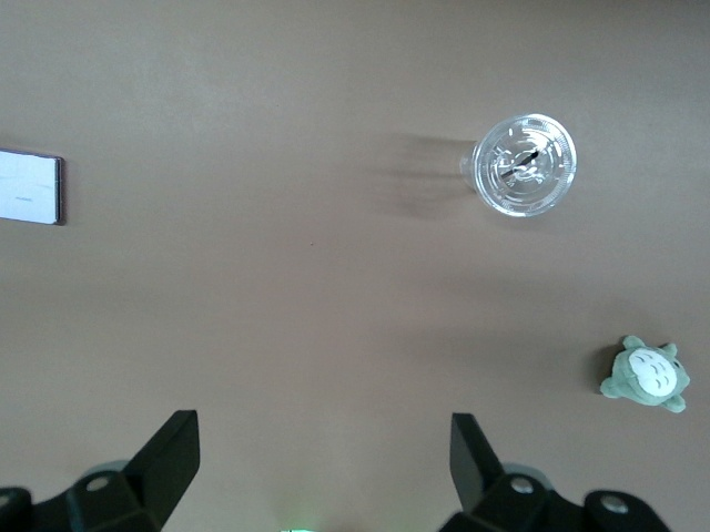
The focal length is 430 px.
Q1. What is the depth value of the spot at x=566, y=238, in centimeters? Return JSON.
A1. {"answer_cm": 57.4}

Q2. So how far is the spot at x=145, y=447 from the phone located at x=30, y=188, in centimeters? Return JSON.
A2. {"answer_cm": 56.7}

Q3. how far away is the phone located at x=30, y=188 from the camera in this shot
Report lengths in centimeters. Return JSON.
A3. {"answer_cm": 54.0}

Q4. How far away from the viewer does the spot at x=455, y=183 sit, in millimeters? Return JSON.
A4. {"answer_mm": 557}

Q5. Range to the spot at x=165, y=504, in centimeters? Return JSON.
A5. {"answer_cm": 12.3}

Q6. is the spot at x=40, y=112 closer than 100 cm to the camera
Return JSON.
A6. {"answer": true}

